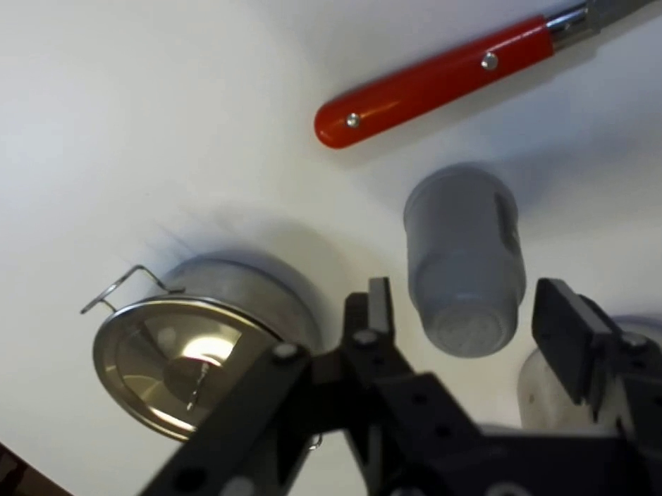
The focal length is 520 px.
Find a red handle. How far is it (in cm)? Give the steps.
Location: (378, 106)
Edge pixels: (316, 133), (549, 32)
Apparent size = √((549 − 316)² + (133 − 32)²) = 254 px
Physical size ≈ 8.6 cm
Depth = focal length × physical size ÷ apparent size = 520 × 8.6 ÷ 254 = 17.6 cm
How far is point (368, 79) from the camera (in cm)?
19.2
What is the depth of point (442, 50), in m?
0.183
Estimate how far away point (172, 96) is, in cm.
20.3
